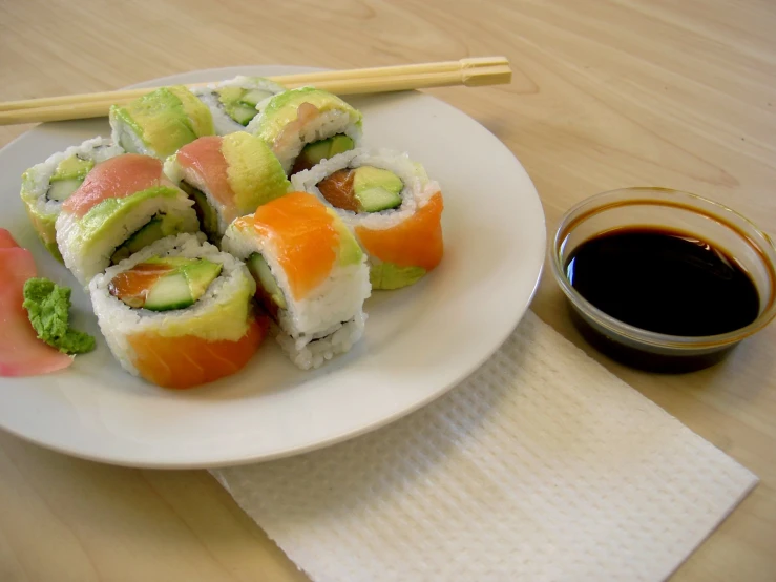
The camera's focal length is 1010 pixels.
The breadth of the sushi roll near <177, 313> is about 0.049 m.
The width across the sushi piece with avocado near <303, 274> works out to 0.031 m.
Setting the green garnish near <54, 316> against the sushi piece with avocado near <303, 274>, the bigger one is the sushi piece with avocado.
